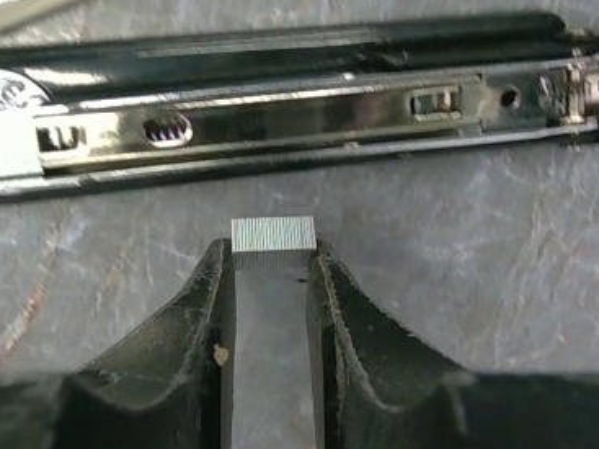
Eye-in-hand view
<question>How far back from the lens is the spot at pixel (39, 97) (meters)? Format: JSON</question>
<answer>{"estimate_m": 0.140}</answer>
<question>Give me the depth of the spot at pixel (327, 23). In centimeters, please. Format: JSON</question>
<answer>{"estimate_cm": 14.9}</answer>
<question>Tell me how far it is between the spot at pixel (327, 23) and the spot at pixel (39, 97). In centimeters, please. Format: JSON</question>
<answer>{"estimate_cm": 6.8}</answer>
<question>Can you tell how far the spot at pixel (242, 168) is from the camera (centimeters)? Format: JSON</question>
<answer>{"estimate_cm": 13.4}</answer>
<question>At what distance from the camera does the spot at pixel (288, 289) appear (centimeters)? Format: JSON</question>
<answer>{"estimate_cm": 17.0}</answer>
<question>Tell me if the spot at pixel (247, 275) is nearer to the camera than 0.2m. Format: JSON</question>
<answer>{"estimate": true}</answer>
